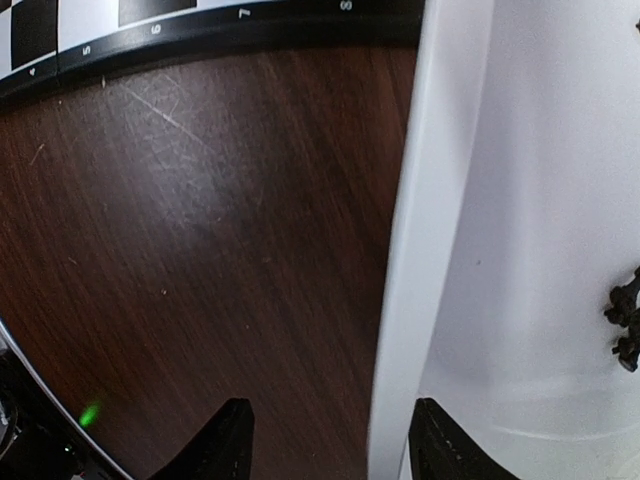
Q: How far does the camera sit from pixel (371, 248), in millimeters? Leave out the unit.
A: 133
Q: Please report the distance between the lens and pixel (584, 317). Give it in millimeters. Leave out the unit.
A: 140
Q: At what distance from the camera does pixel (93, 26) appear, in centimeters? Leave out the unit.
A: 9
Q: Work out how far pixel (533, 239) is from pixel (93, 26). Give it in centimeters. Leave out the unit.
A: 20
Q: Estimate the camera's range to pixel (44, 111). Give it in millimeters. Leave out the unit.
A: 114
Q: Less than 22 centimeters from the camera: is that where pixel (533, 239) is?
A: yes
